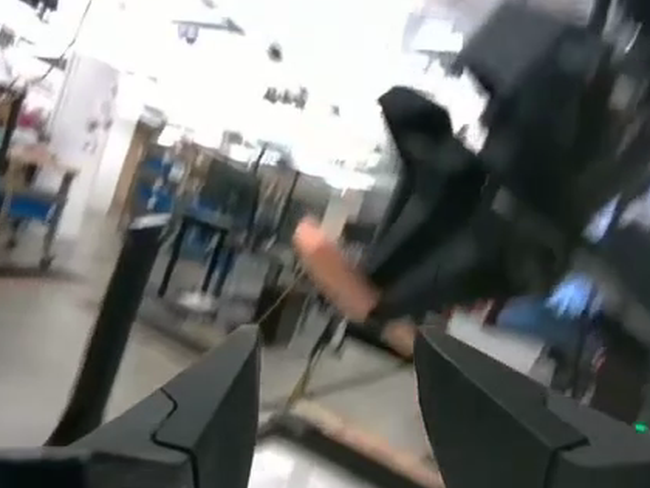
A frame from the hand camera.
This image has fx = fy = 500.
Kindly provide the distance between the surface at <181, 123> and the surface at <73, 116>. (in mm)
1094
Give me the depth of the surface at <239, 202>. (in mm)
4632
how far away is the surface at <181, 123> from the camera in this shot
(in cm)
516.5
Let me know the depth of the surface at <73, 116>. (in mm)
4989
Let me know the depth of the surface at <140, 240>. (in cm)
173.7
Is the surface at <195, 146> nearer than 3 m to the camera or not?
no
